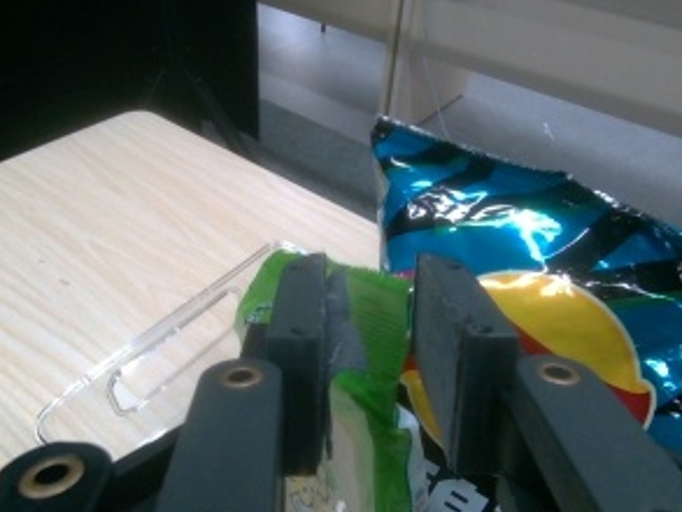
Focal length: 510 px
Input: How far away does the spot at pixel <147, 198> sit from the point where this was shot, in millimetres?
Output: 439 millimeters
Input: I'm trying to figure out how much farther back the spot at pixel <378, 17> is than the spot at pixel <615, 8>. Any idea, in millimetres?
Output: 341 millimeters
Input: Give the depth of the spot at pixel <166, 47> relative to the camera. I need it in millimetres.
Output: 1345 millimeters
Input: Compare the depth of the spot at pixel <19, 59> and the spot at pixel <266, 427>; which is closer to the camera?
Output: the spot at pixel <266, 427>
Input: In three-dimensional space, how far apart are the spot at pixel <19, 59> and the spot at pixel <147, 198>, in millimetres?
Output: 972 millimeters
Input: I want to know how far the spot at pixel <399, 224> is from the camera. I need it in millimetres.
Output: 152 millimeters
